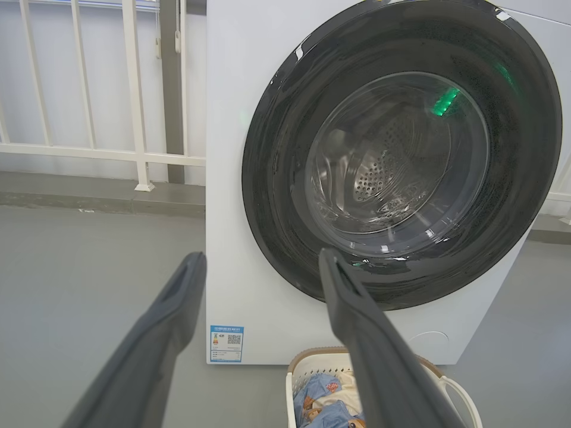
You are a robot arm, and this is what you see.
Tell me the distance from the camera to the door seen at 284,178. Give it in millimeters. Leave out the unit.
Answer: 424
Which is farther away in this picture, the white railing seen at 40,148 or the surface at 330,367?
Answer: white railing seen at 40,148
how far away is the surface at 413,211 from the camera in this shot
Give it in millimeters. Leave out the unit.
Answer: 521
